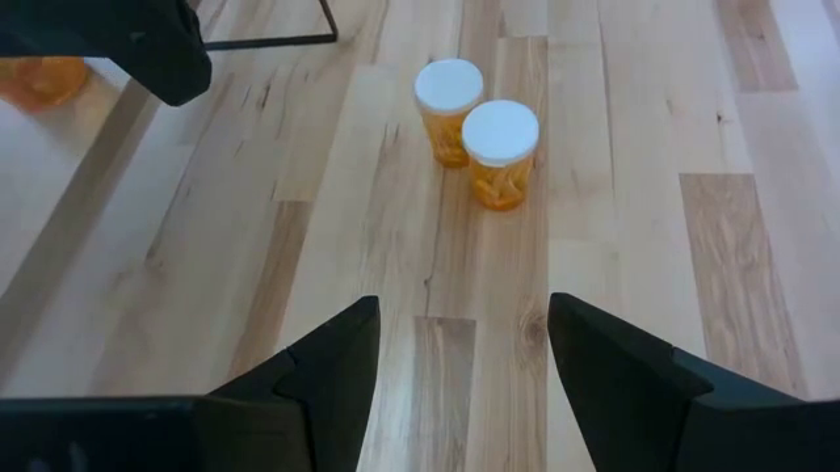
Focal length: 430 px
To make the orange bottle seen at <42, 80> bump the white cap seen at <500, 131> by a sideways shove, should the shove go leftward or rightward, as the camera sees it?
Rightward.
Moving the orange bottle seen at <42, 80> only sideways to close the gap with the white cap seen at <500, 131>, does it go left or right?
Right.
